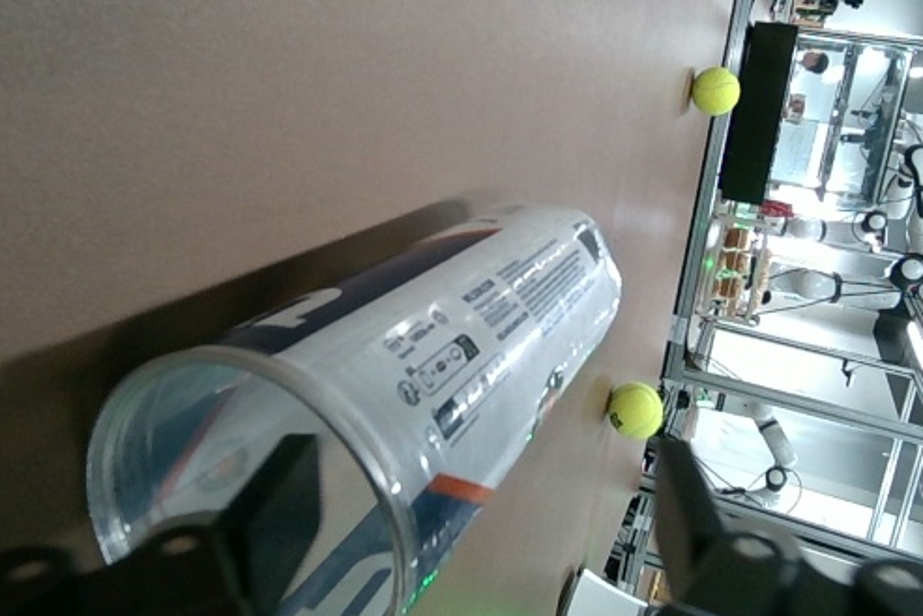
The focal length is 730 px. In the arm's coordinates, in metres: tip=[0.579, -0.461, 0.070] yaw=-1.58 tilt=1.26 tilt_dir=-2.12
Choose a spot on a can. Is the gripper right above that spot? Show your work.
Can: at (422, 367)
Where the gripper would land: (469, 486)
Offset right in the image ≈ 0.009 m (measured in the arm's xy plane; from this camera angle, the point appears left of the landing spot)
Offset up in the image ≈ 0.024 m
Image right, in the arm's axes = (cos(yaw), sin(yaw)) = (cos(-1.58), sin(-1.58)) = (-0.009, -1.000)
Image up, in the arm's axes = (-sin(yaw), cos(yaw)) = (1.000, -0.009)
Move = offset right * image right + offset up * image up = 0.009 * (-0.009, -1.000) + 0.024 * (1.000, -0.009) = (0.024, -0.009) m
Goal = tip + move = (0.579, -0.461) + (0.024, -0.009) = (0.603, -0.470) m
Length of the move = sqrt(0.024^2 + (-0.009)^2) = 0.026 m
Lined up (within 0.02 m)? 0.026 >= 0.02, so no
